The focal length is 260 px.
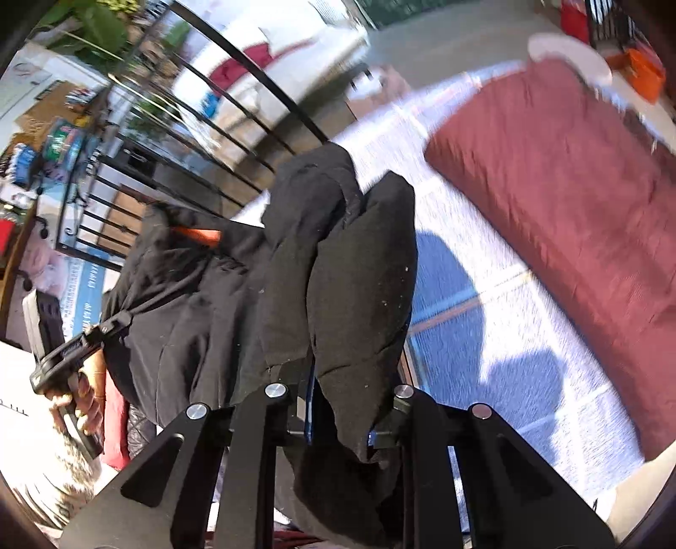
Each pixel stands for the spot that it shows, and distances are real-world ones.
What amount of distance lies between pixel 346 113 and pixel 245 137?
22.78 inches

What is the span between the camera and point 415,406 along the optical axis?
6.9 cm

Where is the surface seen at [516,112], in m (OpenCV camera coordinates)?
(0.216, -0.191, 0.209)

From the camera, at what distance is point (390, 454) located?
7.1cm

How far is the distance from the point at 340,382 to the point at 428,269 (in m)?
0.243

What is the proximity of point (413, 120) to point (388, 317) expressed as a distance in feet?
1.261

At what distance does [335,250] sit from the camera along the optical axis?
0.096 m

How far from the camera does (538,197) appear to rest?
18.1 cm

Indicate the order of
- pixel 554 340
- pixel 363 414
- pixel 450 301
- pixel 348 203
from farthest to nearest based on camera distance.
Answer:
pixel 450 301 > pixel 554 340 > pixel 348 203 > pixel 363 414

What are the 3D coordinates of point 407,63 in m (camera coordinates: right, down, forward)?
(0.441, -1.272, 1.161)

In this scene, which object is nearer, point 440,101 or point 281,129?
point 440,101

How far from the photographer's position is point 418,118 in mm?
344

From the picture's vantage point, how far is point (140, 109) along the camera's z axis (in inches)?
53.20

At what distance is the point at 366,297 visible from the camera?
0.279 ft

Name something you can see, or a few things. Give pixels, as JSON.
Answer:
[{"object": "long dark-red cushion", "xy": [571, 203]}]

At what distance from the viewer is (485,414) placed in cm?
6.1

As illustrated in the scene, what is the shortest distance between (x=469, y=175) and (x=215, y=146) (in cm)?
144.0

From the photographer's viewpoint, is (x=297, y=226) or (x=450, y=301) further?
(x=450, y=301)
